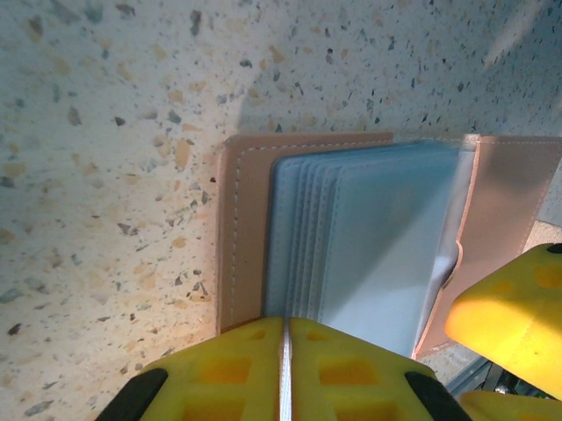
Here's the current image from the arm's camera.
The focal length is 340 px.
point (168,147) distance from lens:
6.8 centimetres.
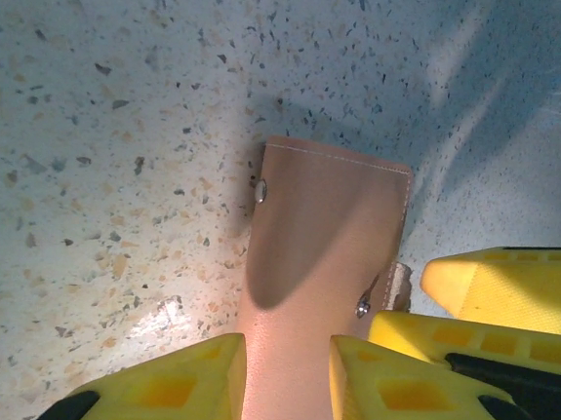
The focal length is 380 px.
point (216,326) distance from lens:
11.6 centimetres.
